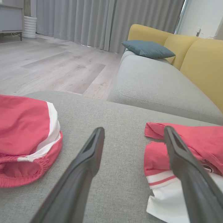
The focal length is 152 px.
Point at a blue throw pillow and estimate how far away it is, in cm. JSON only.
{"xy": [148, 49], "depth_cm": 160.7}
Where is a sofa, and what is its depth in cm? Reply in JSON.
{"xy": [158, 89], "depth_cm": 71.6}
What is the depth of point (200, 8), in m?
2.192
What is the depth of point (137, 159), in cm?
27.1
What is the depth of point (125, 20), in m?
3.243
